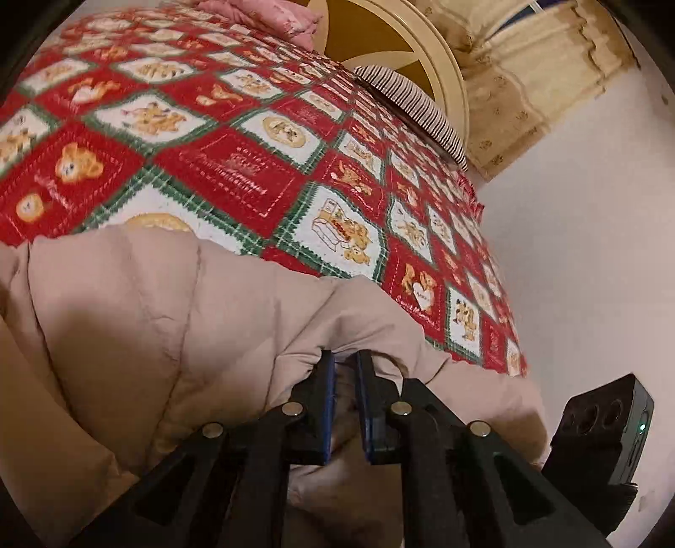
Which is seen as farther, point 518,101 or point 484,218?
point 484,218

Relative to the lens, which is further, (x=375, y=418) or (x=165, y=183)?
(x=165, y=183)

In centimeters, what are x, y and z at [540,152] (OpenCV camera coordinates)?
(126.0, -85.0, 108.0)

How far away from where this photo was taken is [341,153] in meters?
0.26

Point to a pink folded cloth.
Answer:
(270, 16)

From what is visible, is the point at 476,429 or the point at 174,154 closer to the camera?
the point at 476,429

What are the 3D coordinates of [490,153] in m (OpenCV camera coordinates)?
(0.865, -0.769, 1.143)

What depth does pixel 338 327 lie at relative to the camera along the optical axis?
4.71 inches

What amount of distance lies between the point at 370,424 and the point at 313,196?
16.4cm

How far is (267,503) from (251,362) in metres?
0.06

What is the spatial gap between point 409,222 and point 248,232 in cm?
21.3

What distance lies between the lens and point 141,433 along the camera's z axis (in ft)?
0.20

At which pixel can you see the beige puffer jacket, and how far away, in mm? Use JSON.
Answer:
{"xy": [168, 337], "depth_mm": 81}

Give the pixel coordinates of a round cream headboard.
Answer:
[446,71]

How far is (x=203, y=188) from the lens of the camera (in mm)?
124

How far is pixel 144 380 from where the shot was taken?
6.8 centimetres

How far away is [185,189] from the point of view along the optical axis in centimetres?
11.6

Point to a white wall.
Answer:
(591, 252)

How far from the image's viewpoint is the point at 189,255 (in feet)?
0.31

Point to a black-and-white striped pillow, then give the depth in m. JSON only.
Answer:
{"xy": [414, 105], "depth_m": 0.786}

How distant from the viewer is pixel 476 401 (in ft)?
0.48

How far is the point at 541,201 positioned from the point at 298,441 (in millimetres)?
2003
